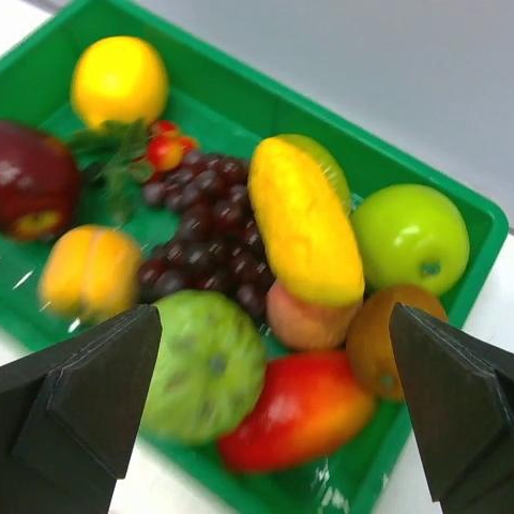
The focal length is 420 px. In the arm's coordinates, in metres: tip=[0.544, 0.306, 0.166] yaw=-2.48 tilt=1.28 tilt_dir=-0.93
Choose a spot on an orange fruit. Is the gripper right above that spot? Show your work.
Orange fruit: pixel (368, 339)
Where the gripper would land: (258, 349)
Error right in the image ≈ 0.058 m
Error up in the image ≈ 0.004 m
Image right, in the arm's axes = (cos(yaw), sin(yaw)) = (cos(-2.48), sin(-2.48)) = (-0.789, -0.614)
Image up, in the arm's axes = (-sin(yaw), cos(yaw)) = (0.614, -0.789)
Move = error right × image right + error up × image up = 0.058 × (-0.789, -0.614) + 0.004 × (0.614, -0.789) = (-0.043, -0.039) m
New position = tip + move = (0.544, 0.306) + (-0.043, -0.039) = (0.501, 0.267) m
Length of the move = √((-0.043)² + (-0.039)²) = 0.058 m
Lined up (within 0.02 m)? 0.058 ≥ 0.02, so no
